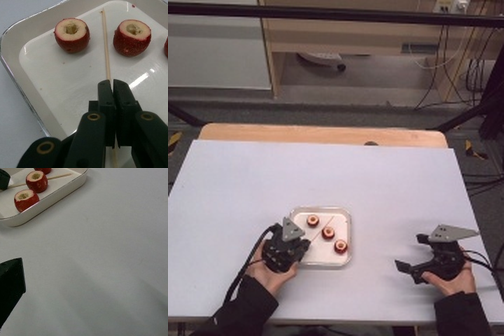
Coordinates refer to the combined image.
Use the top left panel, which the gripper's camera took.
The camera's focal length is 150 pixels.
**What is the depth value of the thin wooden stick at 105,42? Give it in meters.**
0.140m

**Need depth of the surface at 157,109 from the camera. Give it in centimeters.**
10.9cm

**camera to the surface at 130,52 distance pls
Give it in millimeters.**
121mm

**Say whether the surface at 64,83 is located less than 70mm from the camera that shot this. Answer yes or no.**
no

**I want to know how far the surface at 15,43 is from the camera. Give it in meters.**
0.136m

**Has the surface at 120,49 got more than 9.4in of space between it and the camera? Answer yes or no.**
no

